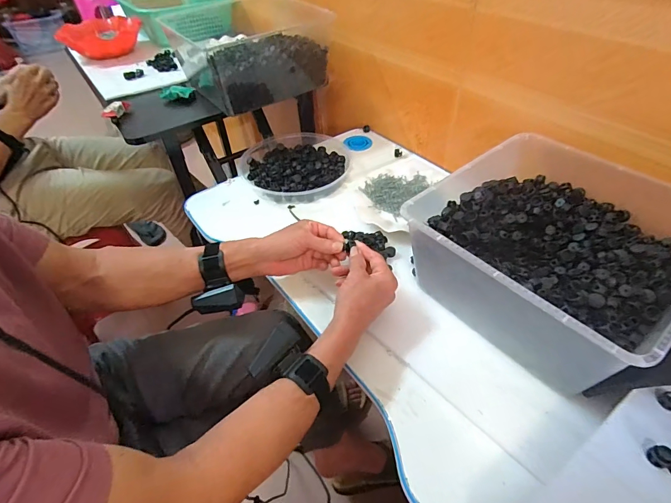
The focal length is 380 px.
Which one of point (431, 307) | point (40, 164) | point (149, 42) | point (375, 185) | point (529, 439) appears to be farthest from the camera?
point (149, 42)

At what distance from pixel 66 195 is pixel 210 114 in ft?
1.603

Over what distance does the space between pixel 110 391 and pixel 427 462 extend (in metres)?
0.427

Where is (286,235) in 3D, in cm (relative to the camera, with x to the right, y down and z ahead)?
(-7.1, -2.3, 56.2)

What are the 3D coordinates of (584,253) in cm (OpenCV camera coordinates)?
(33.3, 0.2, 50.6)

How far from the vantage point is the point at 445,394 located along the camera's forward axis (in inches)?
18.31

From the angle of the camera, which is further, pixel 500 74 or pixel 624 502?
pixel 500 74

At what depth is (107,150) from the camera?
46.97 inches

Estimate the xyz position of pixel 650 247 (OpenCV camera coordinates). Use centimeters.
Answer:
(39.3, -0.5, 47.2)

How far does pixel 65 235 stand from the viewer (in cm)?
106.1

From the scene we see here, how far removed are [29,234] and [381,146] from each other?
26.03 inches

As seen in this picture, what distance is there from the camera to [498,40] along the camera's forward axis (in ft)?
1.943

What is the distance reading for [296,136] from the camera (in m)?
1.026

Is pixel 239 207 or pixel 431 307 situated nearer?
pixel 431 307

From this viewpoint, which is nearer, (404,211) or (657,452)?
(657,452)

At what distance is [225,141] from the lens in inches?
68.27

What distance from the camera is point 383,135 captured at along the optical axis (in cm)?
91.5

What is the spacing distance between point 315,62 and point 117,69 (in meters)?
0.584

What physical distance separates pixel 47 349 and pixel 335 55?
32.64 inches

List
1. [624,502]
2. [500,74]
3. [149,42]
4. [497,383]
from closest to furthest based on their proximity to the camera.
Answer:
[624,502] < [497,383] < [500,74] < [149,42]

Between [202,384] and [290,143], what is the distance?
67.9 cm

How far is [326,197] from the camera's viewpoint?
759 millimetres

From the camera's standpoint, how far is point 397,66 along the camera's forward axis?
79.7 centimetres
